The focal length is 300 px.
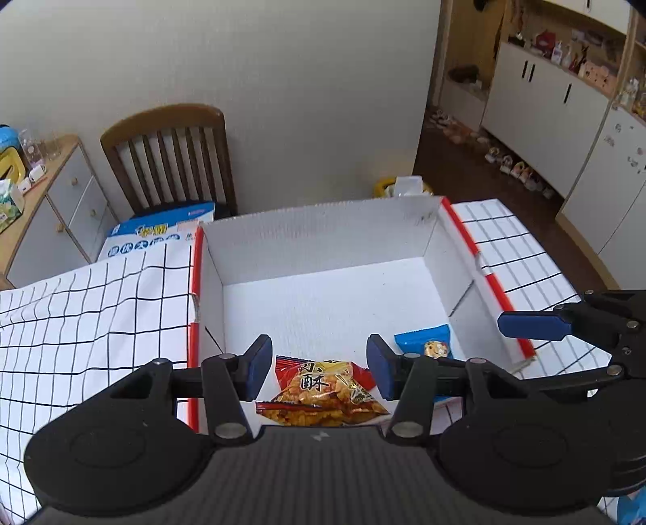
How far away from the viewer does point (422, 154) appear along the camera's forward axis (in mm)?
2015

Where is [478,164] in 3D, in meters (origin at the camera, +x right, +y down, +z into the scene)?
(1.212, -0.800, 1.976)

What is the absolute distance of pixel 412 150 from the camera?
3.866 feet

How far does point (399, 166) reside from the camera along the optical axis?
1234mm

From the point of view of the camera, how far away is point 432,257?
1.219 ft

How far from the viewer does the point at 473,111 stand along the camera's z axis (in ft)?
6.751

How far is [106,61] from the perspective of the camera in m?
0.557

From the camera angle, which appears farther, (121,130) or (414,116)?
(414,116)

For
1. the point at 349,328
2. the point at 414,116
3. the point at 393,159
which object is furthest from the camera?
the point at 393,159

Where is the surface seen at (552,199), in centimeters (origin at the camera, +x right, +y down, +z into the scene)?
(170.4, -51.1, 168.2)

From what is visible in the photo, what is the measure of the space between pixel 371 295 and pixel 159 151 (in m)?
0.879

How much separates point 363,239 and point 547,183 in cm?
220.0

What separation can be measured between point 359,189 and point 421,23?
75.1 centimetres

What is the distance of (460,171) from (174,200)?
182.4 cm

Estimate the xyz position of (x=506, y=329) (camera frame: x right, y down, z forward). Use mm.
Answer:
(120, 39, 165)

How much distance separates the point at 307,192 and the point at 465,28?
2.367 m

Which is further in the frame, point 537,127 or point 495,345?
point 537,127

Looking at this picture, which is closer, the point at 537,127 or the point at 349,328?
the point at 349,328

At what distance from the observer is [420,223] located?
347 millimetres

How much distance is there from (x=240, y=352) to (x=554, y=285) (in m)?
0.466

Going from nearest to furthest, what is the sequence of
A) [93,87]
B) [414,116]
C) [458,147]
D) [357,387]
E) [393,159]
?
1. [357,387]
2. [93,87]
3. [414,116]
4. [393,159]
5. [458,147]

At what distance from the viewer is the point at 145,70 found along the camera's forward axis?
0.637 m

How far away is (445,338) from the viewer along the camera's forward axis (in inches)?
11.17
